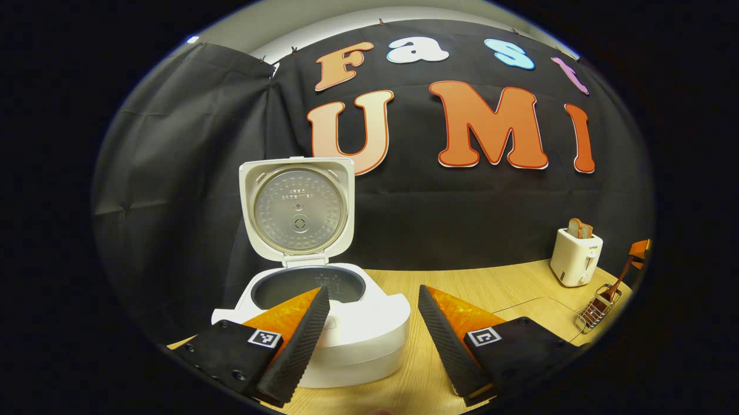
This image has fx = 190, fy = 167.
Query: Please identify which of the table located at 501,282 and the surface at 462,329 is nearest the camera.
Result: surface at 462,329
Query: Please identify which of the surface at 406,132 and the surface at 357,289 is nearest the camera.
Result: surface at 357,289
Query: Please identify which of the surface at 409,152 and the surface at 355,289 is nearest the camera.
Result: surface at 355,289
Query: I'd like the distance from the camera to the surface at 506,279. (in centimeters) Leave out the unit.
Result: 43.1
Query: how far away is the surface at 458,182 from the camera in this shot
(in centimeters) Leave out the unit.
Result: 48.2
Query: Now find how far the table located at 501,282 is from the surface at 357,289. (in centimeters) Leave out the unit.
Result: 44.5
